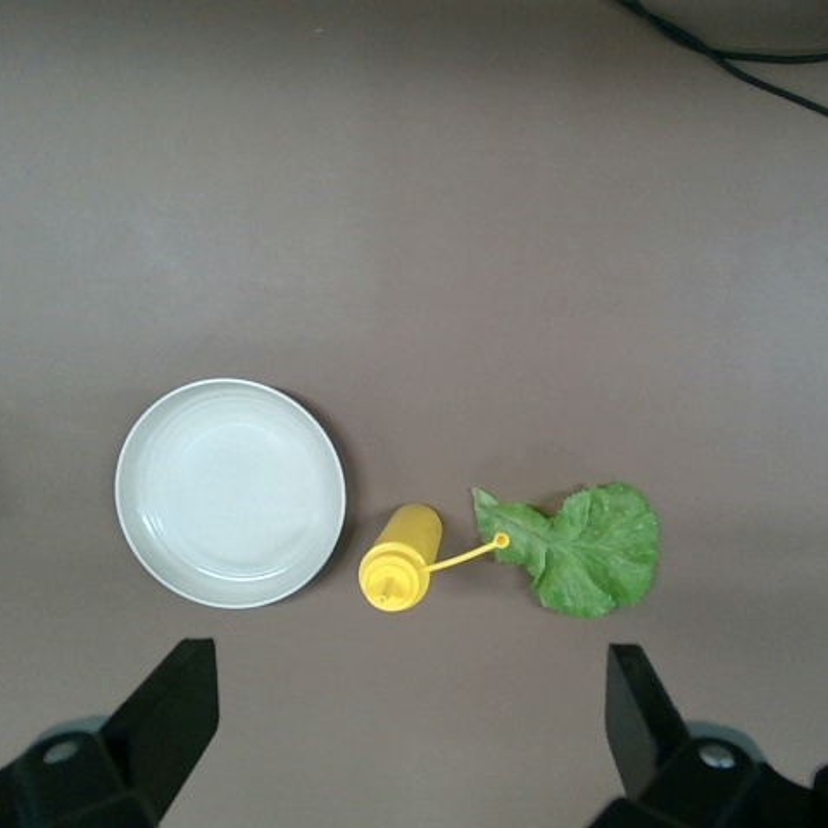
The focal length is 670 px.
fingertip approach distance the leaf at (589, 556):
39.5 centimeters.
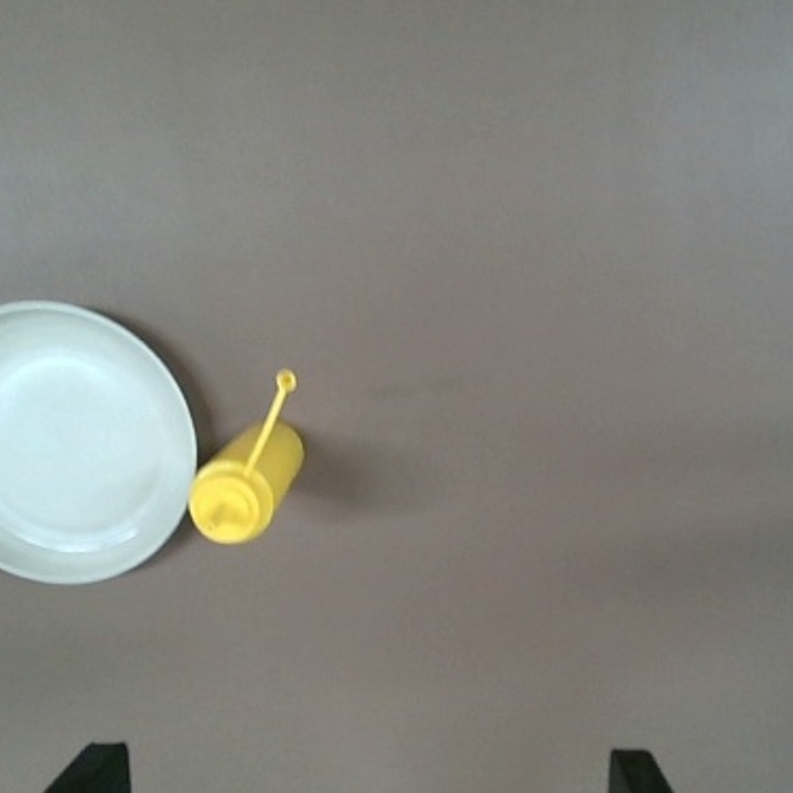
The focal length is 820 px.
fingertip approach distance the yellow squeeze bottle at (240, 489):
28.6 centimeters.
